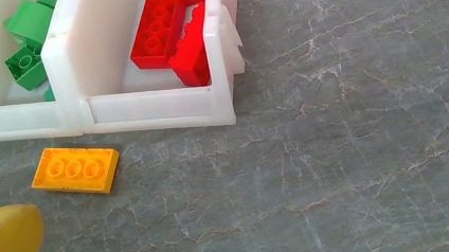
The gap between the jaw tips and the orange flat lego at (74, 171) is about 0.265 meters.
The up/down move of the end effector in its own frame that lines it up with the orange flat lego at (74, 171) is 0.136 meters down.
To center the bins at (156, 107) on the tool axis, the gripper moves 0.065 meters to the left and 0.076 meters down.
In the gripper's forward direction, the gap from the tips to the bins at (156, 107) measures 0.179 meters.
